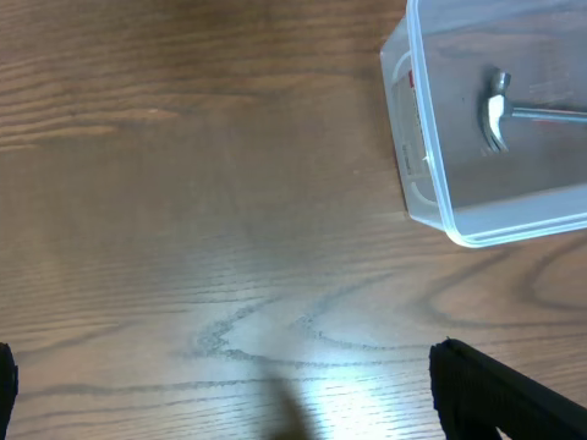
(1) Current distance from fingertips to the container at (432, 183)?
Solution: 242 mm.
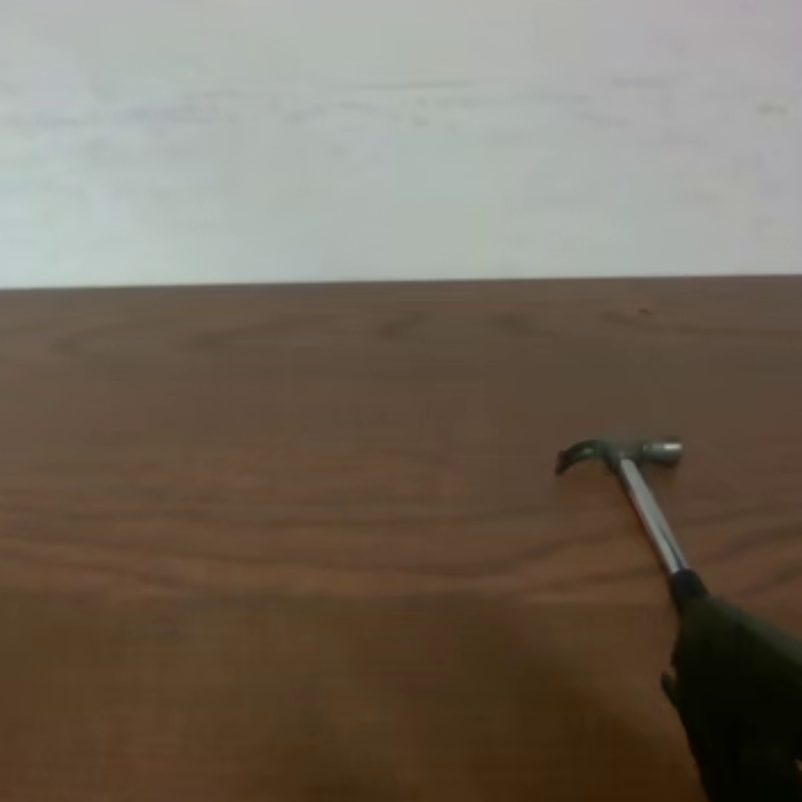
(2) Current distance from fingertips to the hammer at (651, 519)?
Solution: 300 mm.
